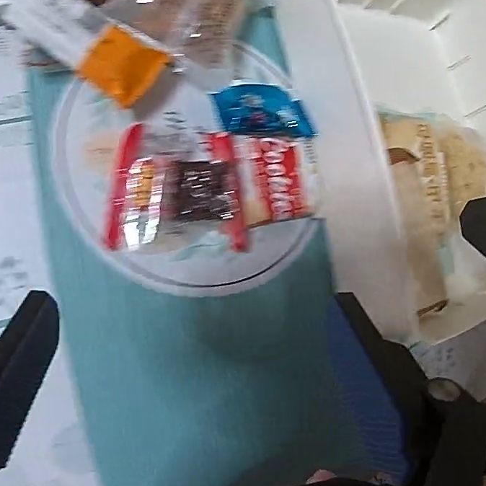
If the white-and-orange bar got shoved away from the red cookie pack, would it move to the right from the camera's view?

no

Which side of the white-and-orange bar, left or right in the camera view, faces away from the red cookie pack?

left

